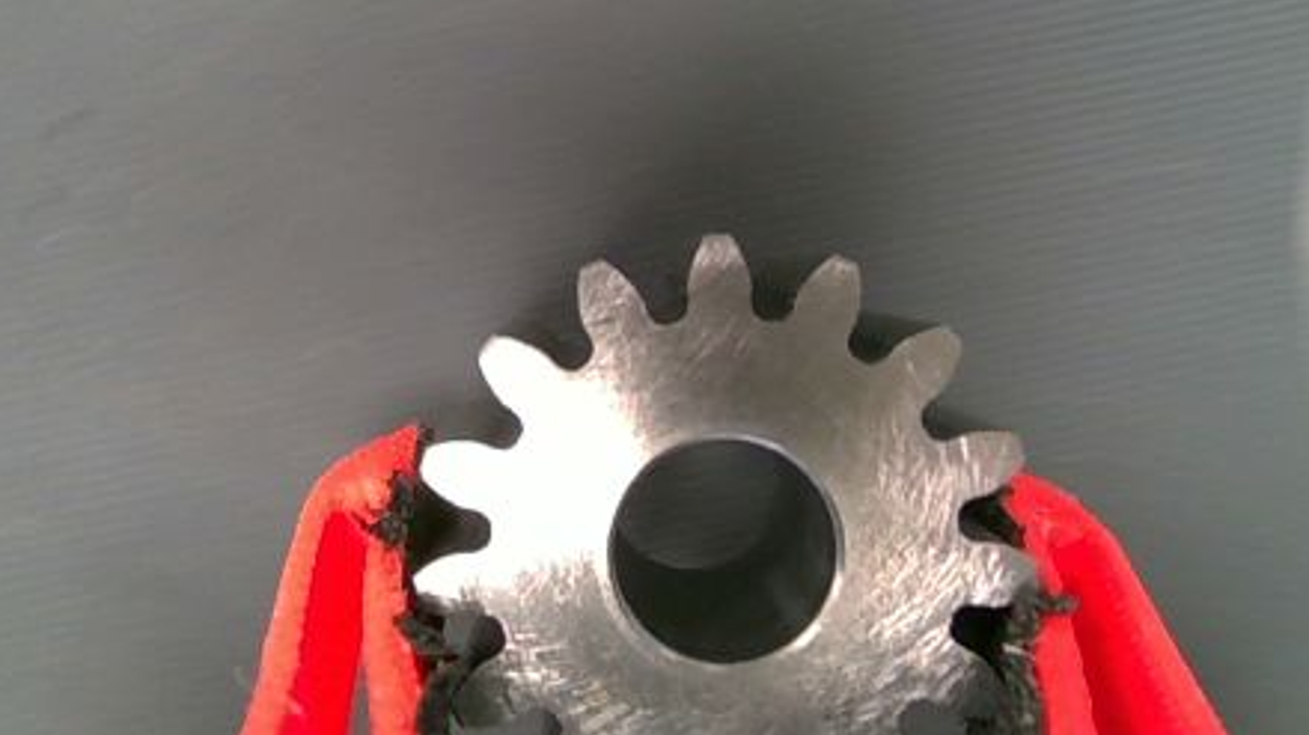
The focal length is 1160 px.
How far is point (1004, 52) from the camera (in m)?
0.108
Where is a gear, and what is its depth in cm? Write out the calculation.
Location: (650, 697)
Edge pixels: (519, 440), (974, 683)
Span in the image = sqrt((974 - 519)**2 + (683 - 440)**2) = 516 px
Physical span ~ 3.4 cm
Depth = focal length * physical span / span in the image = 1160 * 3.4 / 516 = 7.6 cm
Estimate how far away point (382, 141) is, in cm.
10.6
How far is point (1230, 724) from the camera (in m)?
0.108
